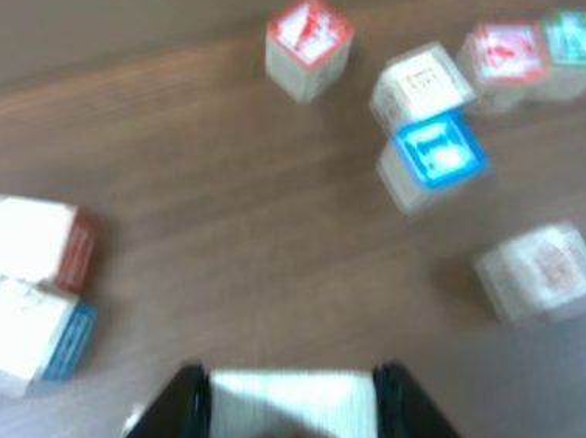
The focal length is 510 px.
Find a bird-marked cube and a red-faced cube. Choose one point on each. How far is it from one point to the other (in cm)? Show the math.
Bird-marked cube: pixel (308, 34), depth ≈ 24.1 cm
Red-faced cube: pixel (502, 56), depth ≈ 24.5 cm
Difference across the image ≈ 9.5 cm
Depth difference = 24.5 − 24.1 = 0.4 cm
Total distance = √(difference across the image² + depth difference²) = √(9.5² + 0.4²) = 9.5 cm
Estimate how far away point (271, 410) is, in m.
0.09
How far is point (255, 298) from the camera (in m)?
0.23
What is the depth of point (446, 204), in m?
0.25
